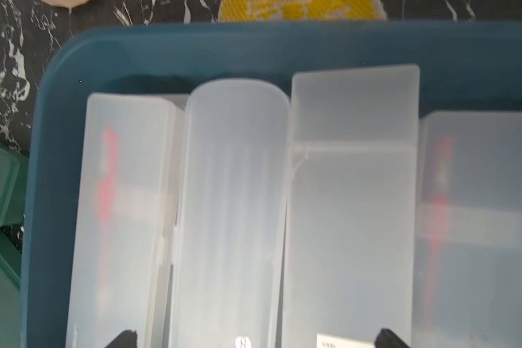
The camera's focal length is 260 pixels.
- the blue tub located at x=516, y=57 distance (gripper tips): 18cm
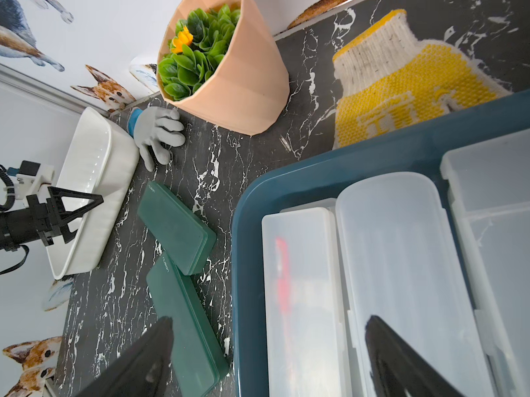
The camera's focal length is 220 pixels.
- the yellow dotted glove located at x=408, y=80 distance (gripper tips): 25cm
